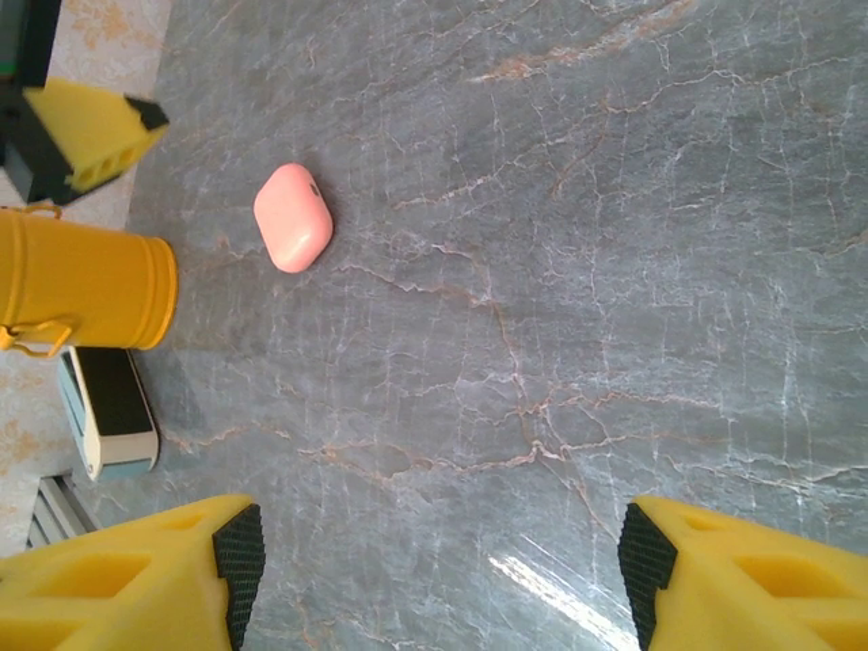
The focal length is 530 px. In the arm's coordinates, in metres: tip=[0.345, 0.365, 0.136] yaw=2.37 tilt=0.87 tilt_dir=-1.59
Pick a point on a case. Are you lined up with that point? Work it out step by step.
Case: at (293, 217)
Spot straight below the gripper: (654, 458)
Gap right in the image ≈ -0.178 m
Gap up in the image ≈ 0.118 m
Image right, in the arm's axes = (cos(yaw), sin(yaw)) = (cos(2.37), sin(2.37)) = (-0.717, 0.697)
Image up, in the arm's axes = (-sin(yaw), cos(yaw)) = (-0.697, -0.717)
Move = gap right * image right + gap up * image up = -0.178 * (-0.717, 0.697) + 0.118 * (-0.697, -0.717) = (0.045, -0.209) m
New position = tip + move = (0.345, 0.365) + (0.045, -0.209) = (0.390, 0.156) m
Length of the move = sqrt(0.045^2 + (-0.209)^2) = 0.214 m
Lined up (within 0.02 m)? 0.214 >= 0.02, so no
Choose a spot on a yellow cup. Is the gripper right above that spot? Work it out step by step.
Yellow cup: at (84, 289)
Spot straight below the gripper: (654, 458)
Gap right in the image ≈ -0.347 m
Gap up in the image ≈ 0.093 m
Image right, in the arm's axes = (cos(yaw), sin(yaw)) = (cos(2.37), sin(2.37)) = (-0.717, 0.697)
Image up, in the arm's axes = (-sin(yaw), cos(yaw)) = (-0.697, -0.717)
Move = gap right * image right + gap up * image up = -0.347 * (-0.717, 0.697) + 0.093 * (-0.697, -0.717) = (0.184, -0.309) m
New position = tip + move = (0.345, 0.365) + (0.184, -0.309) = (0.529, 0.056) m
Length of the move = sqrt(0.184^2 + (-0.309)^2) = 0.360 m
Lined up (within 0.02 m)? 0.360 >= 0.02, so no
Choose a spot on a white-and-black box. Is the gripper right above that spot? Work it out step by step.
White-and-black box: at (109, 407)
Spot straight below the gripper: (654, 458)
Gap right in the image ≈ -0.385 m
Gap up in the image ≈ 0.013 m
Image right, in the arm's axes = (cos(yaw), sin(yaw)) = (cos(2.37), sin(2.37)) = (-0.717, 0.697)
Image up, in the arm's axes = (-sin(yaw), cos(yaw)) = (-0.697, -0.717)
Move = gap right * image right + gap up * image up = -0.385 * (-0.717, 0.697) + 0.013 * (-0.697, -0.717) = (0.267, -0.278) m
New position = tip + move = (0.345, 0.365) + (0.267, -0.278) = (0.612, 0.087) m
Length of the move = sqrt(0.267^2 + (-0.278)^2) = 0.385 m
Lined up (within 0.02 m)? 0.385 >= 0.02, so no
